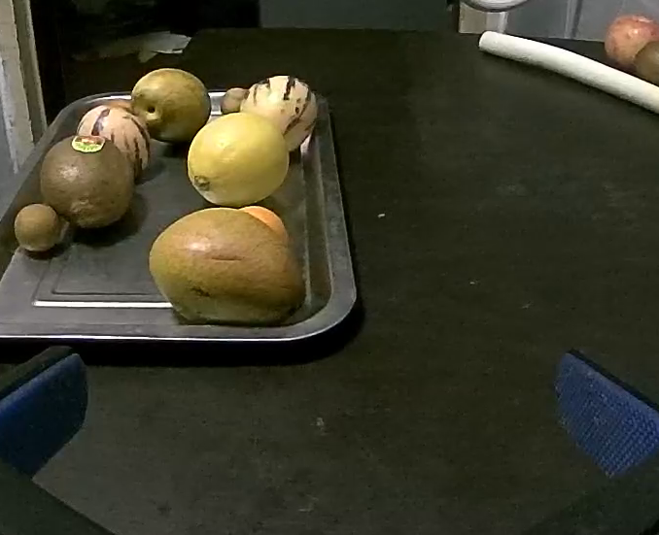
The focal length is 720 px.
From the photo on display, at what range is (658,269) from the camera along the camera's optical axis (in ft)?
1.24

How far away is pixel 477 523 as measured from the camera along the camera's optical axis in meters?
0.25

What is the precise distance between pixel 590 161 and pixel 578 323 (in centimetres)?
19.0

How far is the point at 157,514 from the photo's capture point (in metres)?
0.25

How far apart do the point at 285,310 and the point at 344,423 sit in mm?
58

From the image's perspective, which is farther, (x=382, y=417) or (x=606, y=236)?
(x=606, y=236)

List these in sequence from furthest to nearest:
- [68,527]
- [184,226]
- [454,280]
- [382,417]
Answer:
[454,280]
[184,226]
[382,417]
[68,527]

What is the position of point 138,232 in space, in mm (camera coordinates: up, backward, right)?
(19, -412, -110)

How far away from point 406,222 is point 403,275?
52mm

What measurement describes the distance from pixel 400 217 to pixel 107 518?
24.8 cm

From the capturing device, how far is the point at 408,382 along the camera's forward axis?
0.31m

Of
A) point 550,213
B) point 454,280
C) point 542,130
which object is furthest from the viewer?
point 542,130

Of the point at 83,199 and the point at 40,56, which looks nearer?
the point at 83,199

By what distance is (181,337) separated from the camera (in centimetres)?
31.1

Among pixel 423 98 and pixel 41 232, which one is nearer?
pixel 41 232

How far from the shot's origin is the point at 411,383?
12.25 inches

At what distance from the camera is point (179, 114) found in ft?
1.56

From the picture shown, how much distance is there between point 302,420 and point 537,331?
0.401 feet

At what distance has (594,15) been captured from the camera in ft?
2.77

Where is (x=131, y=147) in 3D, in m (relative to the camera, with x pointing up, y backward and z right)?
(0.075, -0.447, -0.126)

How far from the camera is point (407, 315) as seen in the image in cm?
35.0

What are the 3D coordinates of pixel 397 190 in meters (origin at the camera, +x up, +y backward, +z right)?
(0.048, -0.453, 0.042)

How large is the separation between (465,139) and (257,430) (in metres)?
0.31
